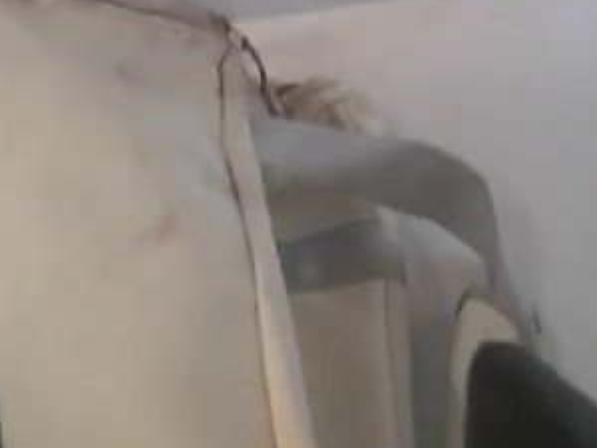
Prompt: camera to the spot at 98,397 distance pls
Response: I'd estimate 30.6 cm.

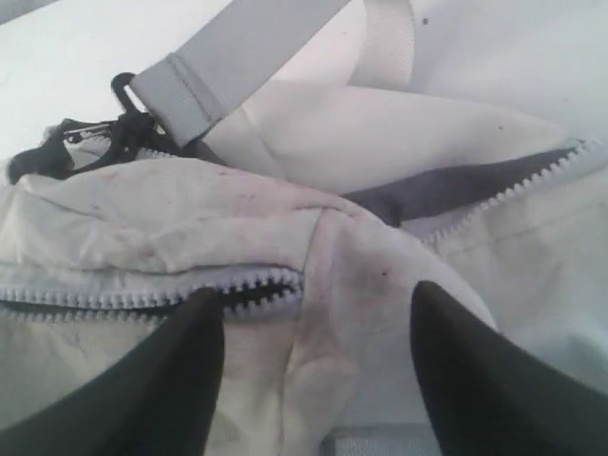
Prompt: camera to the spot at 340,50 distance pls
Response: I'd estimate 25.8 cm.

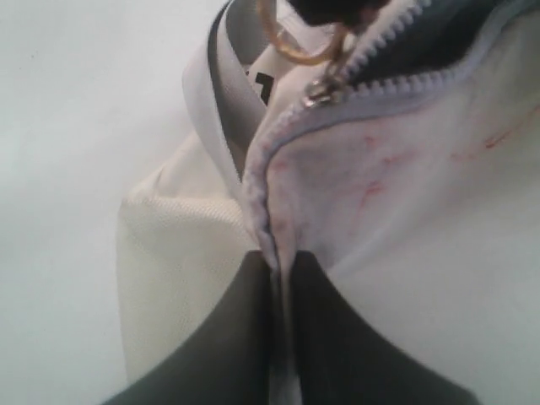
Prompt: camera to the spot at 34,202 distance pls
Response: I'd estimate 24.7 cm.

